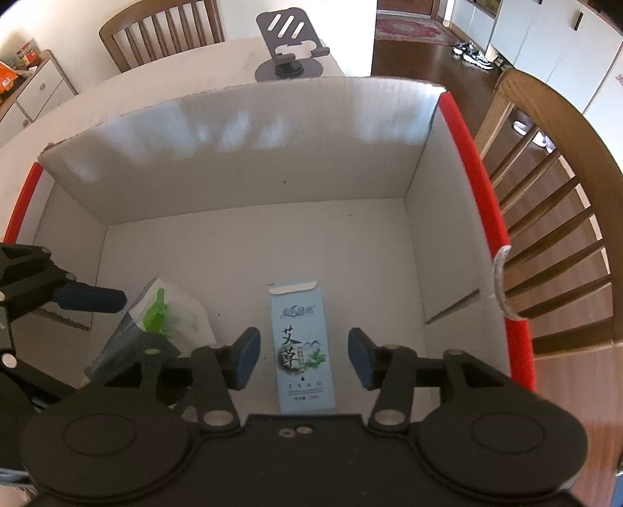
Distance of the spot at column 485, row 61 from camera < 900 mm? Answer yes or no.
No
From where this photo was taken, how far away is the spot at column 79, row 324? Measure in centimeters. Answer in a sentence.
In this image, the depth of the spot at column 79, row 324 is roughly 18.5 cm.
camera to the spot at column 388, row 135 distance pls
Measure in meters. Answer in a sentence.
Relative to the camera, the spot at column 388, row 135 sits at a depth of 0.159 m.
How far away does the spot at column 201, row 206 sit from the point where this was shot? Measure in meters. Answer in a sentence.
Relative to the camera, the spot at column 201, row 206 sits at a depth of 0.223 m.
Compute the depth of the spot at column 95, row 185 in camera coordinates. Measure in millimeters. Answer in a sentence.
The distance between the lens and the spot at column 95, row 185 is 177 mm.
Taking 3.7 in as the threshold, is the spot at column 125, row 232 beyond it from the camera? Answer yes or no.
Yes
